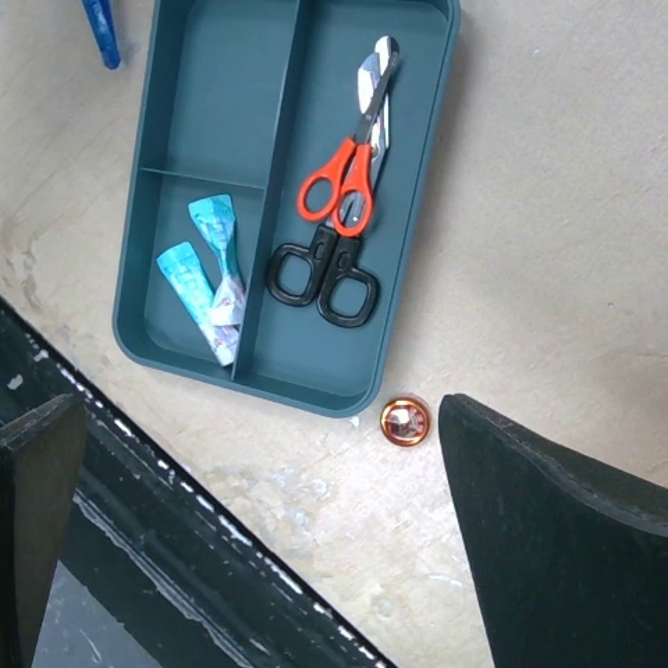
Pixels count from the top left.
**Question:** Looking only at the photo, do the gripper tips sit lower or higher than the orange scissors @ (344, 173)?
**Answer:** Lower.

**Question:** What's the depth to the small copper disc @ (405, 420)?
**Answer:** 0.32 m.

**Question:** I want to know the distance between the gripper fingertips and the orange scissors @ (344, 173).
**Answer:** 0.20 m.

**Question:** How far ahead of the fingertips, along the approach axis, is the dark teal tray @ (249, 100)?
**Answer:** 0.23 m.

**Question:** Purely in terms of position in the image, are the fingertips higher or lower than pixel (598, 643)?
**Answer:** Higher.

